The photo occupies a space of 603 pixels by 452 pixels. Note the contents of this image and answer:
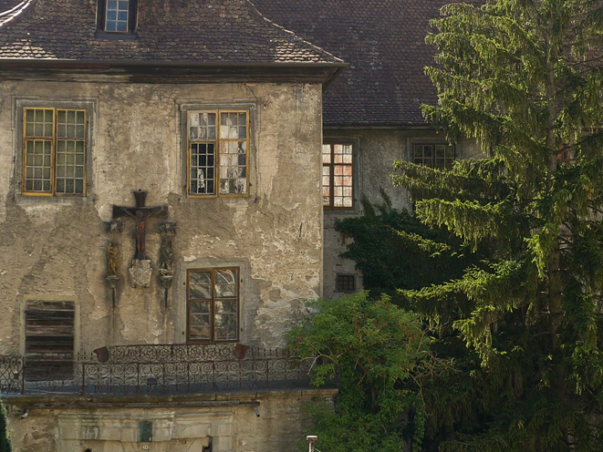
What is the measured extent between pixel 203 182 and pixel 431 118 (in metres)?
4.61

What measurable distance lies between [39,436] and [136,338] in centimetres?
236

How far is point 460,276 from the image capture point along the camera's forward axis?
21.9 metres

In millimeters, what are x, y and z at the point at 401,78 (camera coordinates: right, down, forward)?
(2326, -3416, 24839)

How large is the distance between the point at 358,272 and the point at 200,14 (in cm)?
659

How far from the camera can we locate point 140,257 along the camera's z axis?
2009 centimetres

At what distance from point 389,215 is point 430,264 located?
62.6 inches

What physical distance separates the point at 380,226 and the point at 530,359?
176 inches

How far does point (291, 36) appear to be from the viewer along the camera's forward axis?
832 inches

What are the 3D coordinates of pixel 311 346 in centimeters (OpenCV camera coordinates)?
(19, 216, 1946)

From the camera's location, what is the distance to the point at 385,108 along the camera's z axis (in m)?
24.1

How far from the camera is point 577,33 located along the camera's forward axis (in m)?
20.8

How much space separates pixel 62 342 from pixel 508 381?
834 cm

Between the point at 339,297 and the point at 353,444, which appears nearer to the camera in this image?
the point at 353,444

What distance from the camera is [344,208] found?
79.1 feet

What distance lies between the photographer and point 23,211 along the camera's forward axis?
20.3m

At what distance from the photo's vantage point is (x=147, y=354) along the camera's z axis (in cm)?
2012

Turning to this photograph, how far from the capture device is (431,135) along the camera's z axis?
24.2 m

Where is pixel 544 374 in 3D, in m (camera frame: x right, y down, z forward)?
(4.56, 2.81, 20.07)

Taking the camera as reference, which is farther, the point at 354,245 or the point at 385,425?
the point at 354,245
